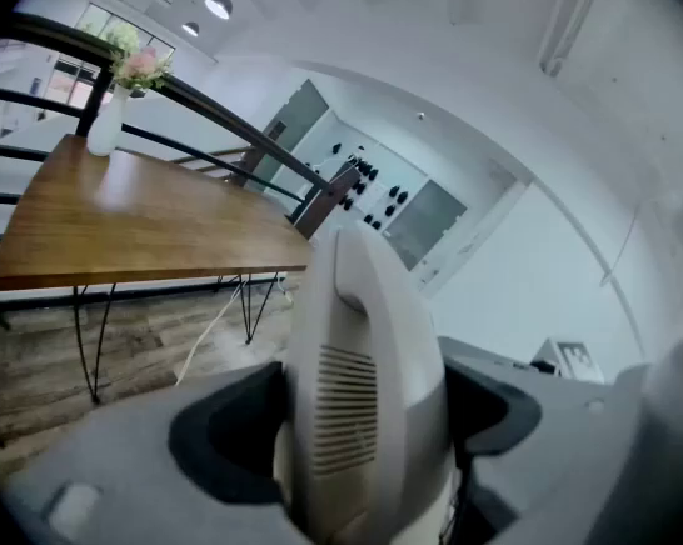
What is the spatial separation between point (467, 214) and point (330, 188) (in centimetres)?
277.2

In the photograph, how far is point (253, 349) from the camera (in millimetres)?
1095

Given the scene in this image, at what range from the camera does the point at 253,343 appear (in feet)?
3.723

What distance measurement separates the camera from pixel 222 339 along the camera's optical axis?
993mm

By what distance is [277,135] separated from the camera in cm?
219.2

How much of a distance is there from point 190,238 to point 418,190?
3786 mm

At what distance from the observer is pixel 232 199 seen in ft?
2.455

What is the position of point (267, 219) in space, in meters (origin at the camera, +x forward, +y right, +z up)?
(0.851, -0.354, 0.251)

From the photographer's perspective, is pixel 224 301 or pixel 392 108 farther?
pixel 392 108

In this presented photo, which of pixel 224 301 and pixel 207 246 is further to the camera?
pixel 224 301

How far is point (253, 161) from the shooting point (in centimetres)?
225.6

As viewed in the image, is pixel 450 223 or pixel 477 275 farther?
pixel 450 223

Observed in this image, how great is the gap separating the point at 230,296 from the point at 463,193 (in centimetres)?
389.2

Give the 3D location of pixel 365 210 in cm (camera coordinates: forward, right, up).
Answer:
(374.7, 49.4, 128.2)

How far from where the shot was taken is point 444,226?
3189 mm

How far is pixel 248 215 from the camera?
743 mm

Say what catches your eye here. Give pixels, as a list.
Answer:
- handset (368,326)

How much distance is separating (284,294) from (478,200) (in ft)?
11.853
